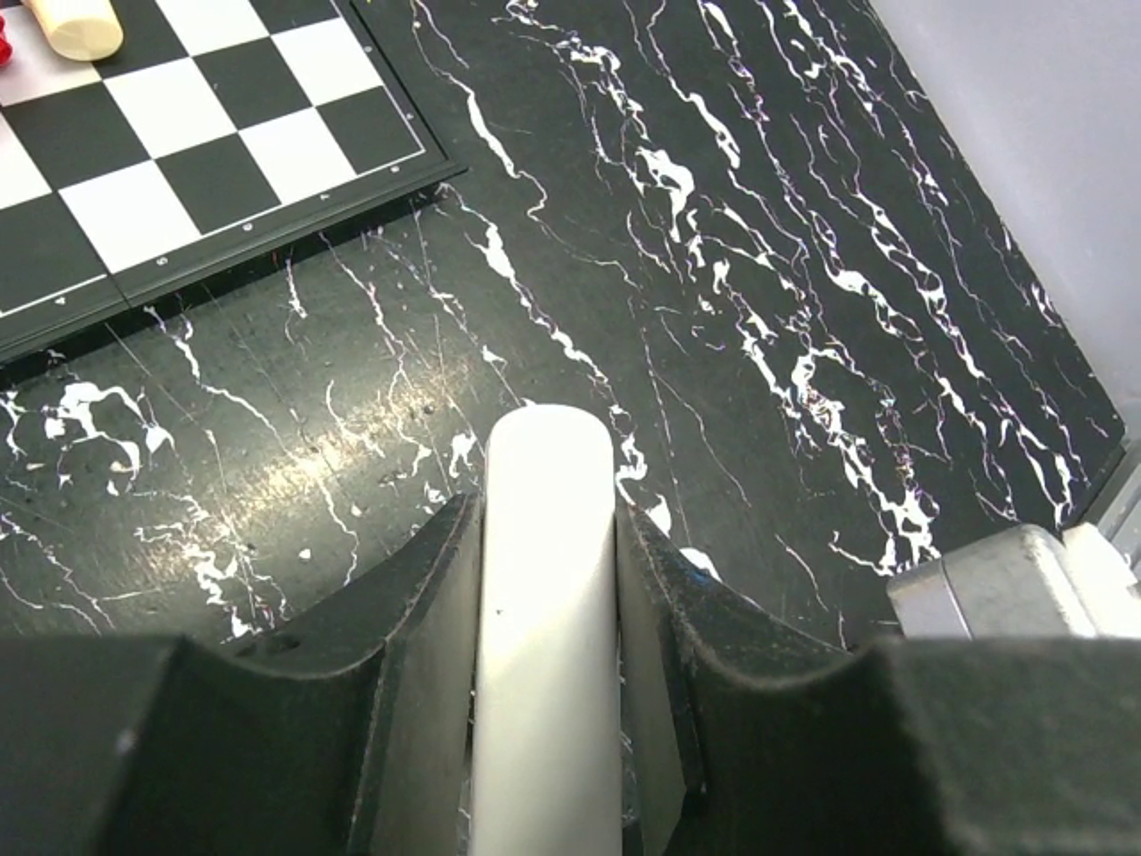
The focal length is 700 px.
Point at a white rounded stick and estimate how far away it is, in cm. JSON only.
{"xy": [544, 744], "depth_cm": 12.2}
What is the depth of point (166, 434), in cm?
27.6
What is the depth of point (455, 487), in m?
0.32
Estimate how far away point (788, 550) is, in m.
0.39
